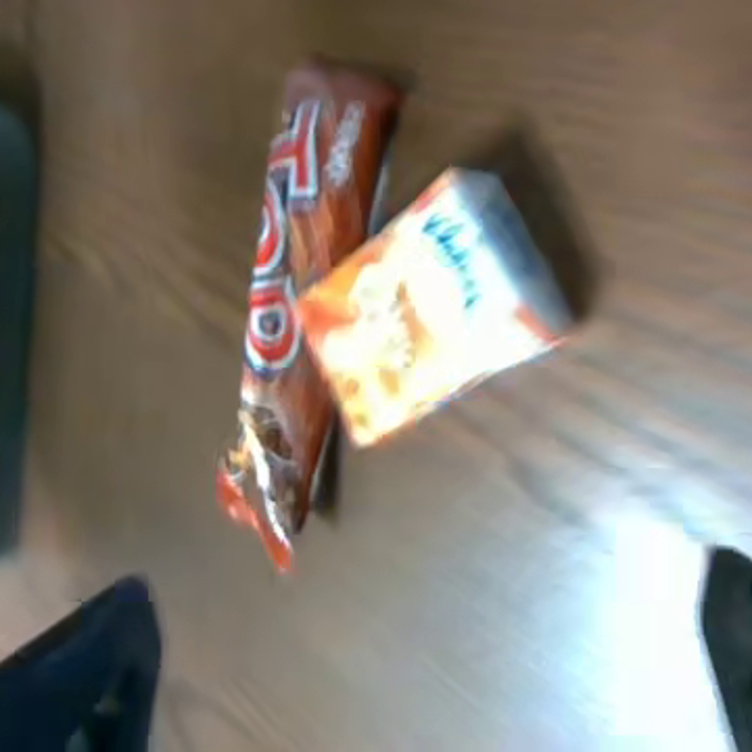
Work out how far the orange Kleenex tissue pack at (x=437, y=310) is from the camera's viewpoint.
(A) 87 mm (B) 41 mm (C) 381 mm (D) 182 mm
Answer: D
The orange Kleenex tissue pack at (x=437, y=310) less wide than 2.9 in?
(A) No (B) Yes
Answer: B
